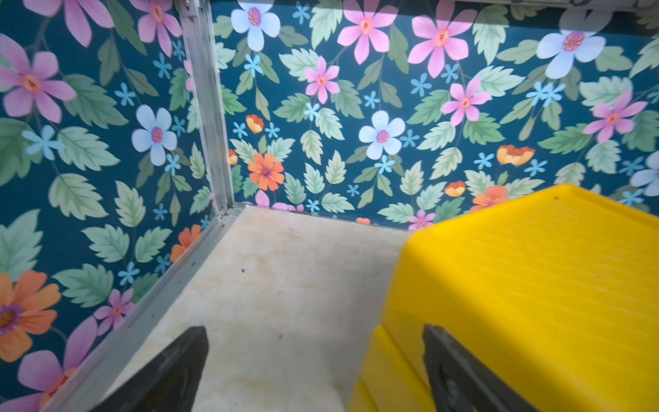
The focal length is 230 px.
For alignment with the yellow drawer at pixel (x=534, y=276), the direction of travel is right.
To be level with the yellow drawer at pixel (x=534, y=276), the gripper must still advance 0.023 meters.
